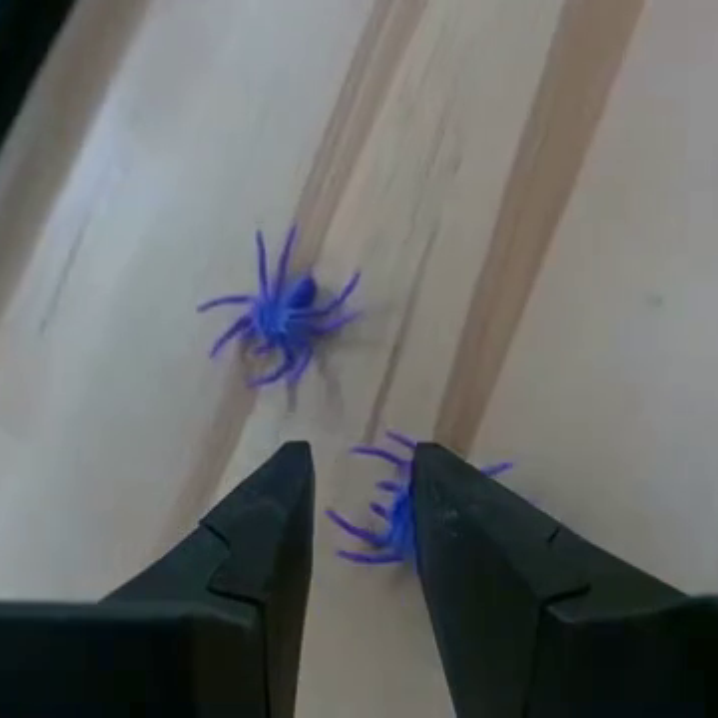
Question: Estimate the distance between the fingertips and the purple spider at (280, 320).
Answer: Approx. 42 mm

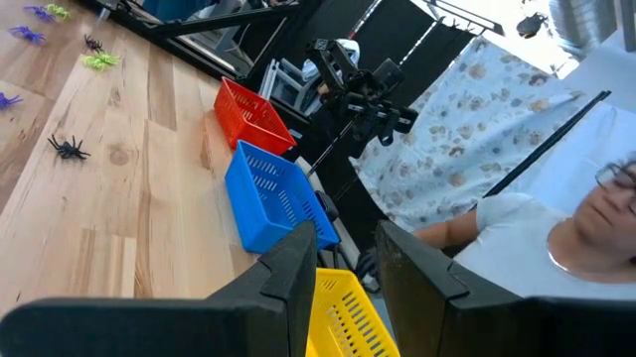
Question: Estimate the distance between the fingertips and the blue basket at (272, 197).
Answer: Approx. 382 mm

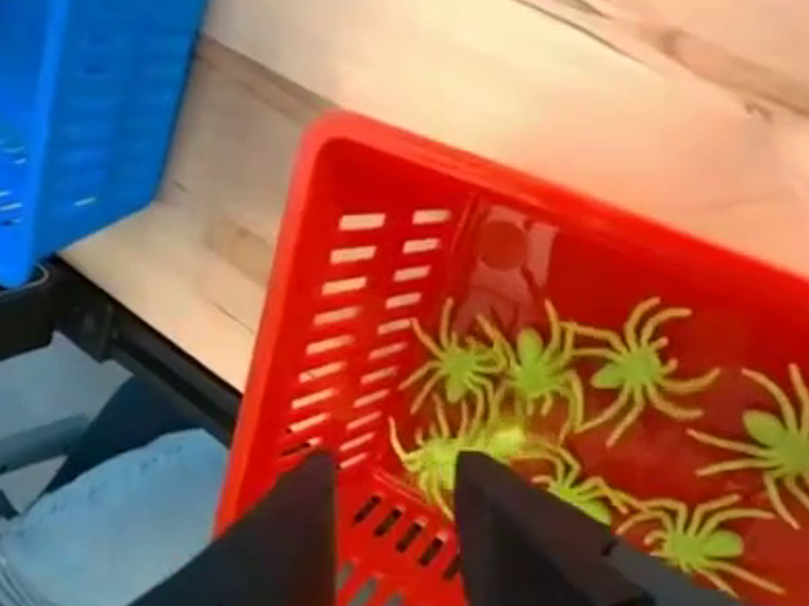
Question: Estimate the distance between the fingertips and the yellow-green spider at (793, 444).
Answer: Approx. 90 mm

